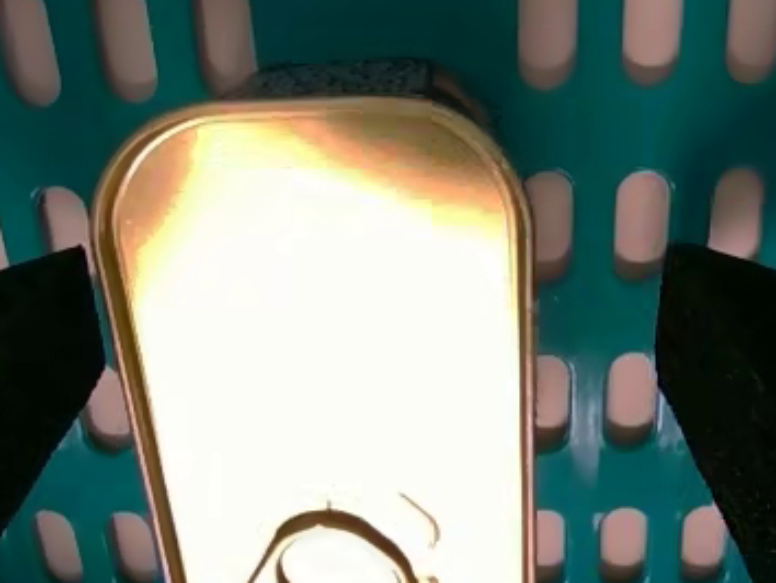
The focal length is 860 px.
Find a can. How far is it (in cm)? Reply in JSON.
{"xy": [327, 404], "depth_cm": 11.8}
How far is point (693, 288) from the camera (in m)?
0.12
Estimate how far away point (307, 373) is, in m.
0.12
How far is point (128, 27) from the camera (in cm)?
15.1
